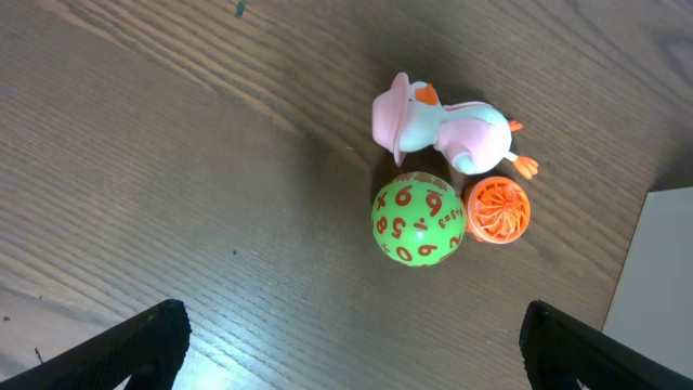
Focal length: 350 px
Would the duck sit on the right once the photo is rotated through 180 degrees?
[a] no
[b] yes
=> a
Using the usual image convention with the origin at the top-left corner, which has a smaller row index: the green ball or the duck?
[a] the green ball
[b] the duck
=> b
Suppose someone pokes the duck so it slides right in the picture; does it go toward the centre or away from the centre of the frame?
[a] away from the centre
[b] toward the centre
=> a
